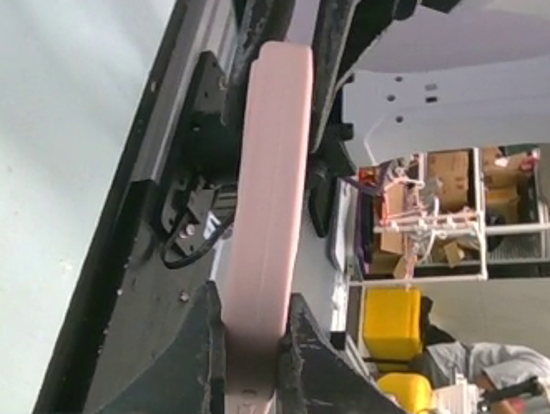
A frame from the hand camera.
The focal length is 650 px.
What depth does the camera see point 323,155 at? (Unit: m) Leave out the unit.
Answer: 0.501
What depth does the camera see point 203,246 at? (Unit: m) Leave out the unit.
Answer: 0.554
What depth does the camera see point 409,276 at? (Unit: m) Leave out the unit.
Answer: 4.324
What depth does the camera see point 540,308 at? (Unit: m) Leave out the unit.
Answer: 4.604
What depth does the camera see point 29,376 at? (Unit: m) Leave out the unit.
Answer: 0.370
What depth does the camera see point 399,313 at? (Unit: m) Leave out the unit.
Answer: 3.954
